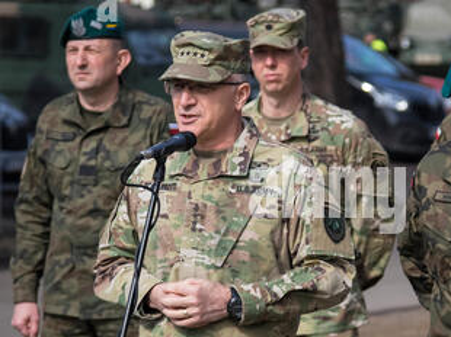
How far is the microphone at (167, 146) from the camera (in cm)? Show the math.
Edges: (139, 153), (196, 137)
Physical size across the view ≈ 18.2 cm
Apparent size = √((196 - 139)² + (153 - 137)²) = 59 px
Focal length ≈ 2750 px
Depth = focal length × physical size / apparent size = 2750 × 18.2 / 59 = 848.3 cm
